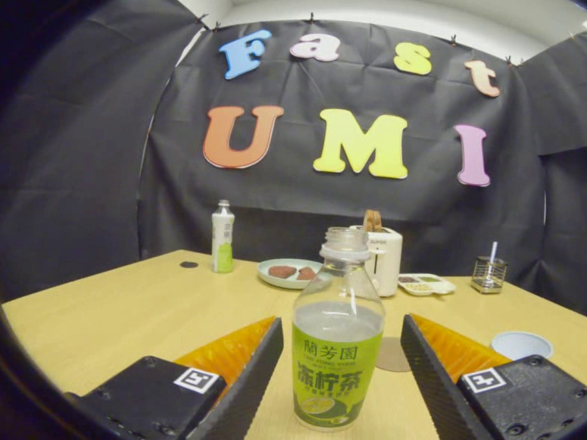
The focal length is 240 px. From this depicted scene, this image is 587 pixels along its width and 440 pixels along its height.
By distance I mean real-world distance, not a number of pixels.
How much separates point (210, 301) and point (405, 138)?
0.876 m

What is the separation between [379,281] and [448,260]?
469mm

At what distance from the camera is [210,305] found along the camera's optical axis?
1.320 ft

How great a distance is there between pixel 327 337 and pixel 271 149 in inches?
32.91

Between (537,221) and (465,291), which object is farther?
(537,221)

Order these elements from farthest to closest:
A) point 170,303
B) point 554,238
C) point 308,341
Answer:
point 554,238
point 170,303
point 308,341

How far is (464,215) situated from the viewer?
2.479 feet

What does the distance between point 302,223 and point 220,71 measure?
2.968ft

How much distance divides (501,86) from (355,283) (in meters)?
1.432

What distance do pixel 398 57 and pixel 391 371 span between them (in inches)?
50.90

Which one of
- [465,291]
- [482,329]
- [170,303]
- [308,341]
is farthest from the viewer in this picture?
[465,291]

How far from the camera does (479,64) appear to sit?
2.385 ft

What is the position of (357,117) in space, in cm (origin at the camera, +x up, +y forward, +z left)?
(45.9, 84.0, -22.9)

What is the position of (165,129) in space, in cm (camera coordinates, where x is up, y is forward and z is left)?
(43.3, 87.4, 57.6)

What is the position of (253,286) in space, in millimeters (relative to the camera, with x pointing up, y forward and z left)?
(-175, 546, 99)

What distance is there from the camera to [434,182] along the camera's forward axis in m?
0.770

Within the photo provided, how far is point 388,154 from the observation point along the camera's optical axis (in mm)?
812

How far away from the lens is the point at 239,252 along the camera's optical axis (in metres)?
0.858

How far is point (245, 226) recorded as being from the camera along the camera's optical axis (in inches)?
33.70

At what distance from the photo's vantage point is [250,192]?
2.813ft

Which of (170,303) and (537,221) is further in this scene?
(537,221)

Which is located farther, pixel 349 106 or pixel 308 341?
pixel 349 106

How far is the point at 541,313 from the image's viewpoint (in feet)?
0.886
